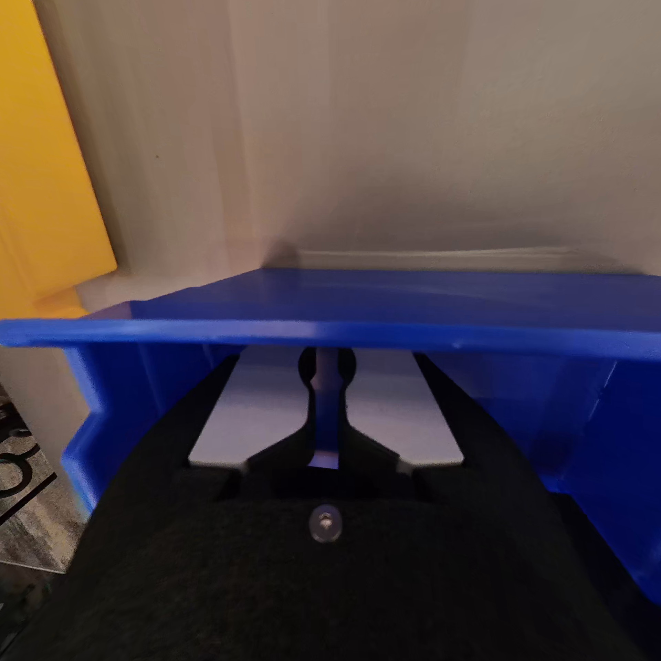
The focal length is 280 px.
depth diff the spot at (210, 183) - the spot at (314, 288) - 2.0 inches
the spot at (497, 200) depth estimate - 4.8 inches
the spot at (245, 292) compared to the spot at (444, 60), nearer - The spot at (245, 292)
